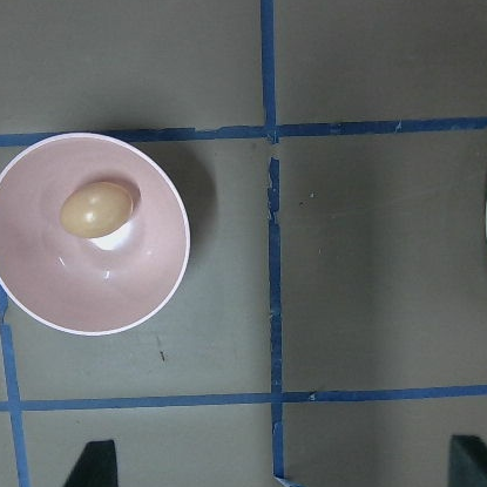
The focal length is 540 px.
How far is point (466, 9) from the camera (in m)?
0.427
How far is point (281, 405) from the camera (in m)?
0.496
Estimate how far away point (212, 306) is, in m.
0.477
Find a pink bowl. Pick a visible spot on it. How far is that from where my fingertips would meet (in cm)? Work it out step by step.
Where the fingertips would meet: at (278, 452), depth ≈ 16.0 cm
Pink bowl: at (83, 285), depth ≈ 45.1 cm
Ahead = object depth - fingertip depth = 45.1 - 16.0 = 29.1 cm
Right of the fingertips ≈ -14.0 cm
Down from the fingertips ≈ -3.3 cm
Straight-line distance = sqrt(ahead^2 + right^2 + down^2) = sqrt(29.1^2 + (-14.0)^2 + (-3.3)^2) = 32.5 cm
